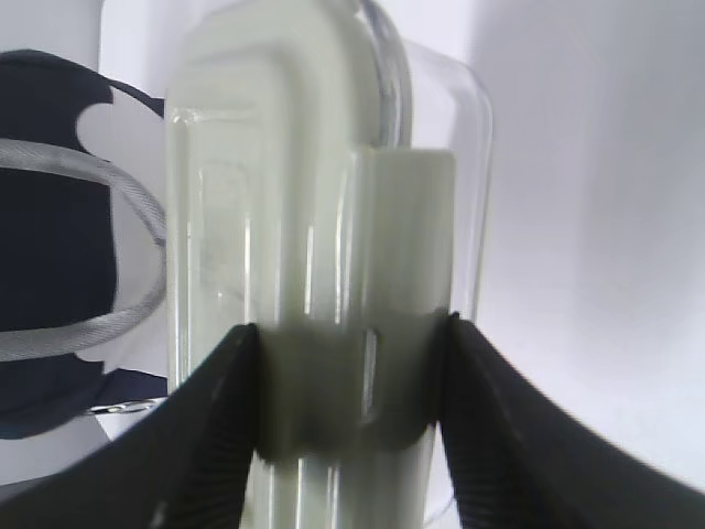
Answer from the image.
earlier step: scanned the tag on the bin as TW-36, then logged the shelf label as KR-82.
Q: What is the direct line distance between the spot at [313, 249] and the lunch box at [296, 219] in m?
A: 0.007 m
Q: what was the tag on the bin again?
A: the bin's tag was TW-36.
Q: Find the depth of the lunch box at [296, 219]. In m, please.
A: 0.100 m
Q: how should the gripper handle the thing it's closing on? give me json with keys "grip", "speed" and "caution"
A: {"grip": "firm but gentle", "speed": "slow", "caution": "don't squeeze hard enough to crack it or let it slip, and keep it clear of the grey strap"}
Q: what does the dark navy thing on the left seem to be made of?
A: fabric, by the look of it
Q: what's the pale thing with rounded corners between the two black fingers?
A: it looks like a pale green plastic container, maybe a lunch box.
